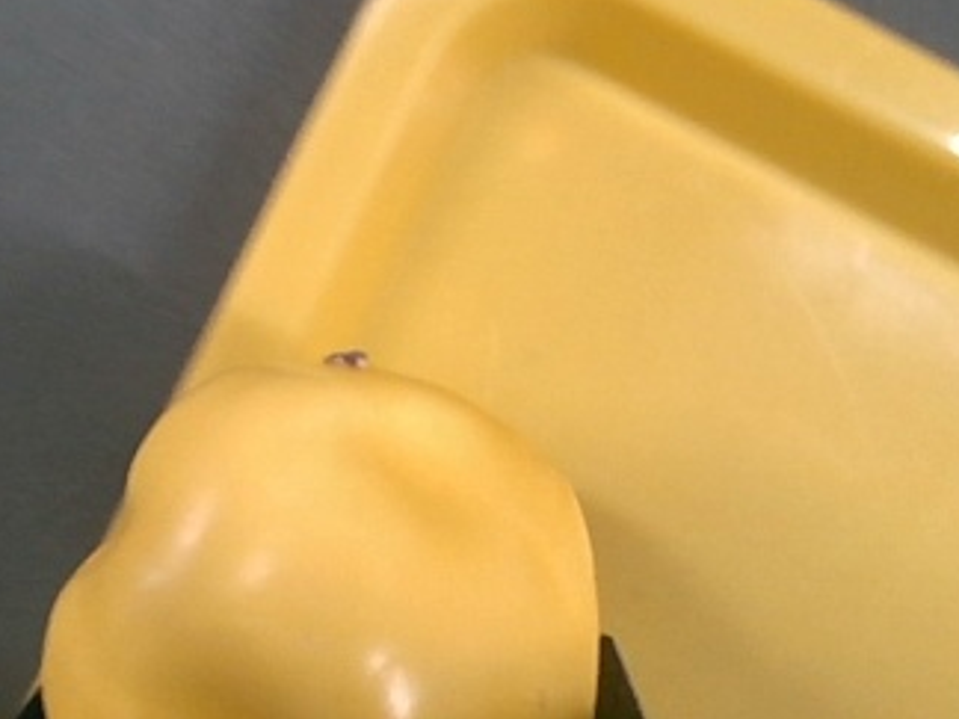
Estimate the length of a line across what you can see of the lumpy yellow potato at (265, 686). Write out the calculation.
Actual size ≈ 6.1 cm
Edge pixels: (42, 686), (593, 686)
Size in pixels = 593 − 42 = 551 px
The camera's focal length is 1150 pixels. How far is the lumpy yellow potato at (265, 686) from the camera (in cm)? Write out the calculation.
Depth = focal length × actual size / size in pixels = 1150 × 6.1 / 551 = 12.7 cm
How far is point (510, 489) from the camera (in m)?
0.14
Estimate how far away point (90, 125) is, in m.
0.22
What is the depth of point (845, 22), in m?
0.19
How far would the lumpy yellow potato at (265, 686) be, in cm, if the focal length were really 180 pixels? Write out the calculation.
Depth = focal length × actual size / size in pixels = 180 × 6.1 / 551 = 2.0 cm
